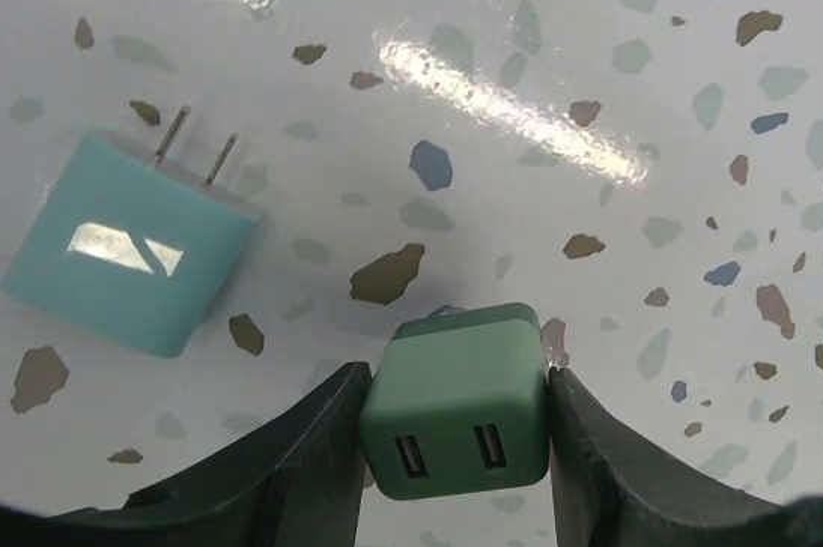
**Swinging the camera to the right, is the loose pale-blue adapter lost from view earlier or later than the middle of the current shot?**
Earlier.

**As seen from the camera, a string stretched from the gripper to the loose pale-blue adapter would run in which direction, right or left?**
Left.

